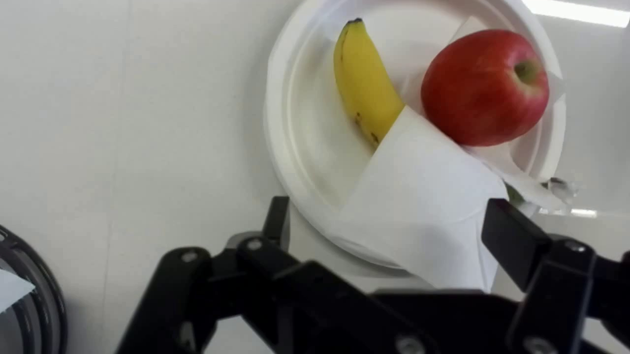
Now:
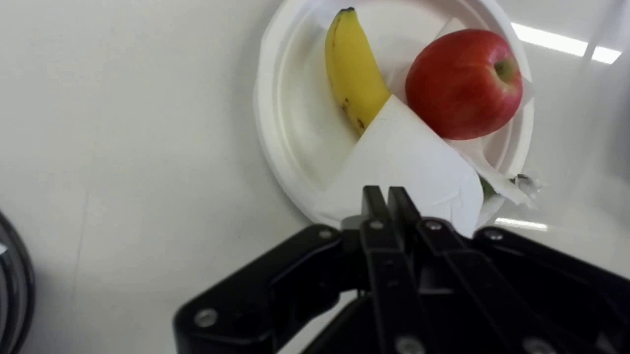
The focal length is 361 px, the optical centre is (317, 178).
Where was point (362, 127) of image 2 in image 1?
[376, 141]
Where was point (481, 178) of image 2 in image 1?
[508, 186]
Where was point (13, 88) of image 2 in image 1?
[34, 128]
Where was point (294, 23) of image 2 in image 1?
[300, 39]
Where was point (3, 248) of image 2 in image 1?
[31, 285]
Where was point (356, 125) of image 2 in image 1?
[370, 138]
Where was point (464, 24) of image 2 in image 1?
[482, 22]
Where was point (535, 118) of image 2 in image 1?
[567, 115]
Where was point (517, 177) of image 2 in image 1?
[549, 181]
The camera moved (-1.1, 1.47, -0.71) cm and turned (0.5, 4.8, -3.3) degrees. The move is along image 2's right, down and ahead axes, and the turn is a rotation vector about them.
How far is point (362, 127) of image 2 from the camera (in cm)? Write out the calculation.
In image 1: (376, 141)
Lens distortion: small
Corrected for the turn = (376, 141) rotated by (-0.5, -4.8, 3.3) degrees = (347, 147)
Shift in y = 147 - 127 = 20 px
Pixels from centre = 147 - 178 = -31 px
Depth = (focal length * move down - pixels from centre * move ahead) / shift = (361 * 1.47 - (-31) * (-0.71)) / 20 = (530.67 - 22.01) / 20 = 508.66 / 20 = 25.4 cm
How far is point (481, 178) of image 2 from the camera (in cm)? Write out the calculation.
In image 1: (508, 186)
Lens distortion: small
Corrected for the turn = (508, 186) rotated by (-0.5, -4.8, 3.3) degrees = (470, 198)
Shift in y = 198 - 178 = 20 px
Pixels from centre = 198 - 178 = 20 px
Depth = (focal length * move down - pixels from centre * move ahead) / shift = (361 * 1.47 - 20 * (-0.71)) / 20 = (530.67 - (-14.2)) / 20 = 544.87 / 20 = 27.2 cm
